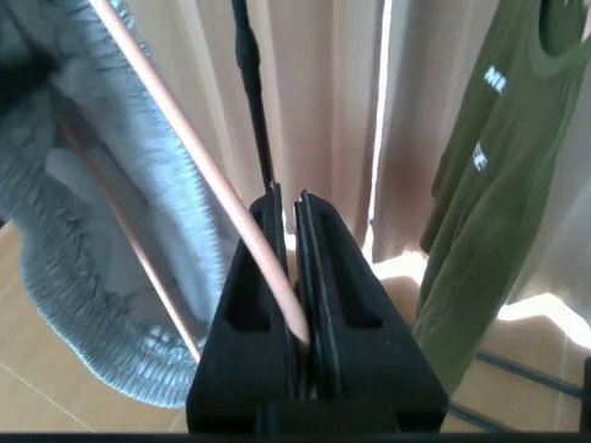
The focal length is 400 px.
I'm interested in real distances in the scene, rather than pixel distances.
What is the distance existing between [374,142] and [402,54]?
0.221 meters

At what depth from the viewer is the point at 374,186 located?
40.33 inches

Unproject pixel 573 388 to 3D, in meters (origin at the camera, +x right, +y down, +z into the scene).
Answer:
(0.656, 0.397, 1.008)

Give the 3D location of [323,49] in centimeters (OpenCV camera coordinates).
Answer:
(4.8, -30.6, 72.4)

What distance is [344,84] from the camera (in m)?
0.782

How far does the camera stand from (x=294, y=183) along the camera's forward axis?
1131 millimetres

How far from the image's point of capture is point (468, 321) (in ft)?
1.333

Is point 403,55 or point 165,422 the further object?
point 165,422

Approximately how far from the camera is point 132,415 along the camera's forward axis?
3.524 ft

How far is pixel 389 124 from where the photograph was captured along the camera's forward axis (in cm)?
84.2

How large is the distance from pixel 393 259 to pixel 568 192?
0.477 metres

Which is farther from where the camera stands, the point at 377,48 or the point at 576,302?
the point at 576,302

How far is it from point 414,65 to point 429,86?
49 mm

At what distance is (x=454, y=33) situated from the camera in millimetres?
653

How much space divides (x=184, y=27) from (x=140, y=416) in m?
0.995

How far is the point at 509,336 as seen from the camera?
1.085 metres

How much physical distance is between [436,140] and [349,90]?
20.4cm

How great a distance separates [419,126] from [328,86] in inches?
7.73

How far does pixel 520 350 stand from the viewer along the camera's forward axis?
3.498 feet

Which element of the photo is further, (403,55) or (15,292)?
(15,292)

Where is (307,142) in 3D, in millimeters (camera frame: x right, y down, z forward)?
(25, -187, 959)
